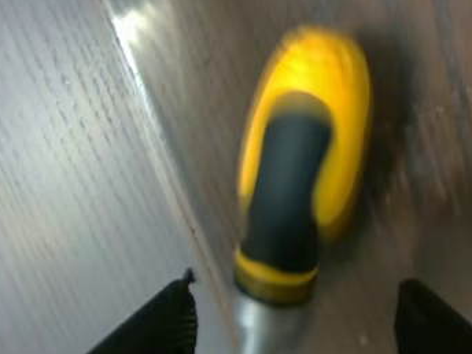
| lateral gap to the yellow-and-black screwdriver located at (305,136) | Right: 0.003 m. |
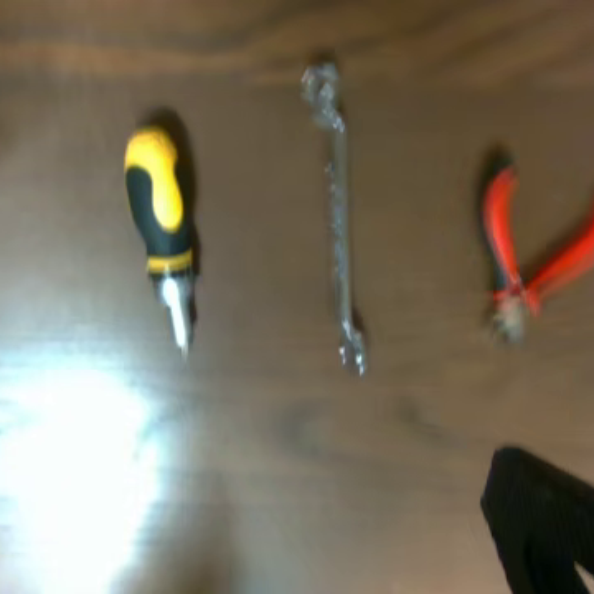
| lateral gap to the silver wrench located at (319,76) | Right: 0.048 m. |
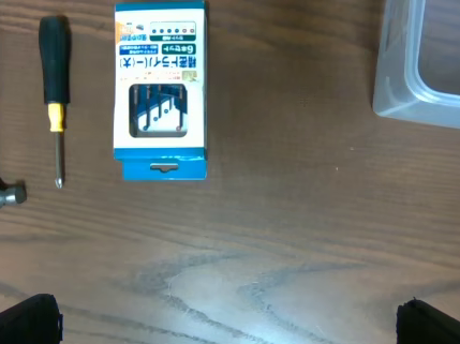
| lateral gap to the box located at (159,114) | Left: 0.061 m. |
